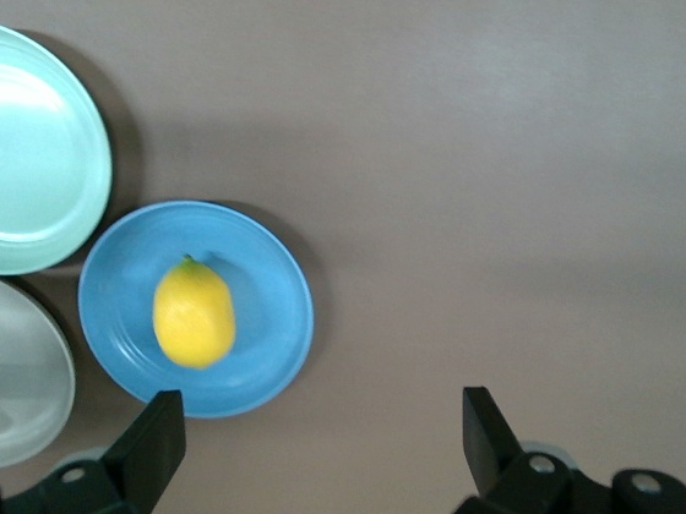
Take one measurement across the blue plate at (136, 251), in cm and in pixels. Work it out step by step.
Real size: about 19.8 cm
Opposite edges: (82, 271), (309, 344)
Apparent size = sqrt((309 - 82)^2 + (344 - 271)^2) = 238 px
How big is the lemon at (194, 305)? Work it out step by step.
Real size: about 8.5 cm
Opposite edges: (194, 260), (194, 367)
Apparent size = 367 - 260 = 107 px
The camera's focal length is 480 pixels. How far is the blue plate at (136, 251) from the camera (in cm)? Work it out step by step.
Distance from the camera = focal length * real size / apparent size = 480 * 19.8 / 238 = 39.9 cm
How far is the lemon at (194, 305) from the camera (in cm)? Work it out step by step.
Distance from the camera = focal length * real size / apparent size = 480 * 8.5 / 107 = 38.1 cm
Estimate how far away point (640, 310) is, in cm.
42.4
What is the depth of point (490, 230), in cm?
40.7
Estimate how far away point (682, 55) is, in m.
0.372
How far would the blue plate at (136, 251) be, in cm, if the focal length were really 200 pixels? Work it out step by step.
Distance from the camera = focal length * real size / apparent size = 200 * 19.8 / 238 = 16.6 cm
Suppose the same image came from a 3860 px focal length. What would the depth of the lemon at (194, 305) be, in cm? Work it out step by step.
Distance from the camera = focal length * real size / apparent size = 3860 * 8.5 / 107 = 306.6 cm
